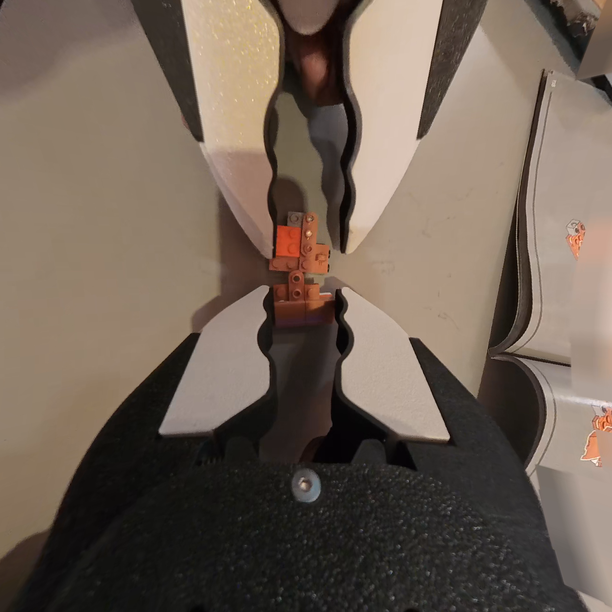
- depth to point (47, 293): 13.2 cm
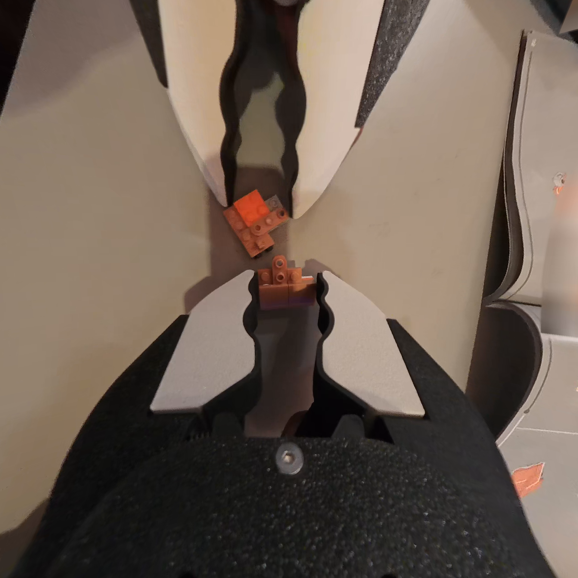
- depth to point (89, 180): 14.0 cm
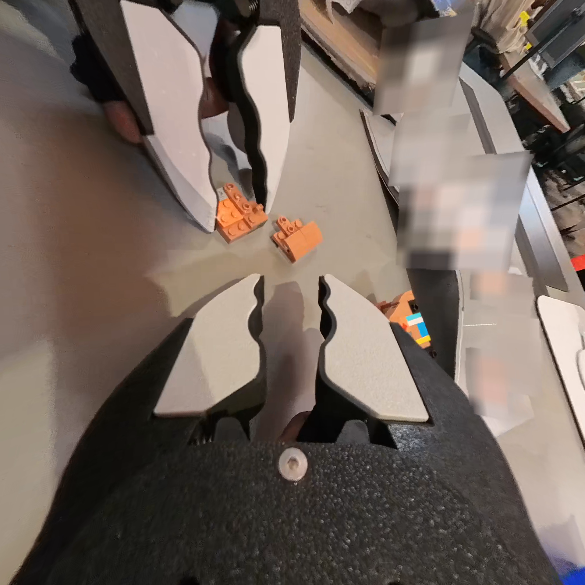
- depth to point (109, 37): 8.9 cm
